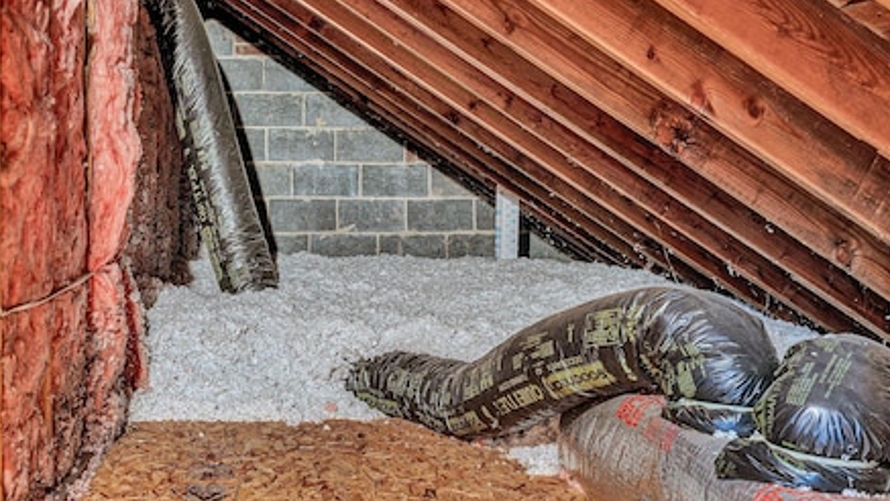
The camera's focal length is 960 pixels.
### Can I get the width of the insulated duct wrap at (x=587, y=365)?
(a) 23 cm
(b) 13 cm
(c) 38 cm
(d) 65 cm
a

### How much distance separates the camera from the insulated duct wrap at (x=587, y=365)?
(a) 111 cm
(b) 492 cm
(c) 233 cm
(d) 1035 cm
c

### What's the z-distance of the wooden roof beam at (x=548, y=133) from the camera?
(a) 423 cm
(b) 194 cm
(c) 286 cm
c

